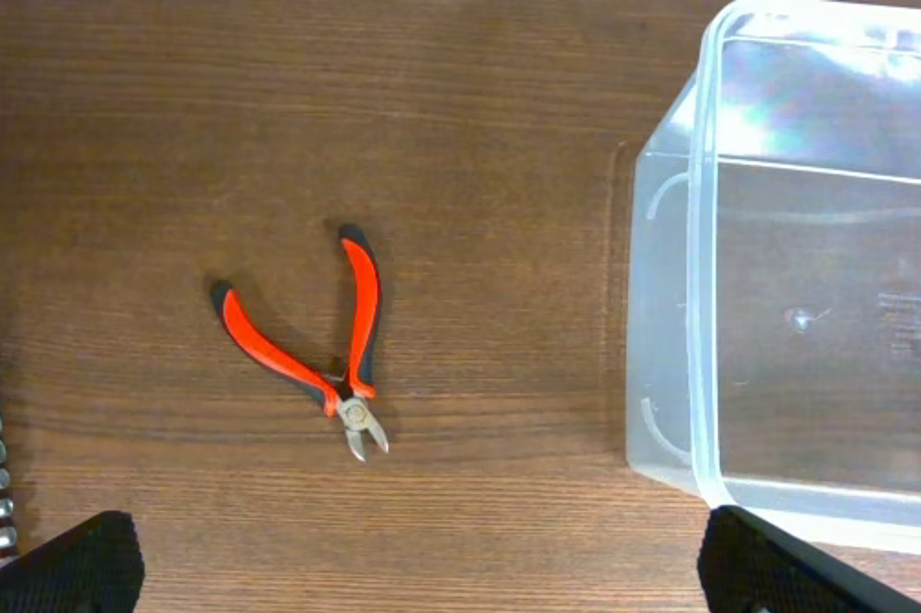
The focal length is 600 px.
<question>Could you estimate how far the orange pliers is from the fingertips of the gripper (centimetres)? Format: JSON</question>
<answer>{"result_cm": 18.3}</answer>
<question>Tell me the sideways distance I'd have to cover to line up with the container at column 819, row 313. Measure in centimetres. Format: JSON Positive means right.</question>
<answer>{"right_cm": 19.6}</answer>
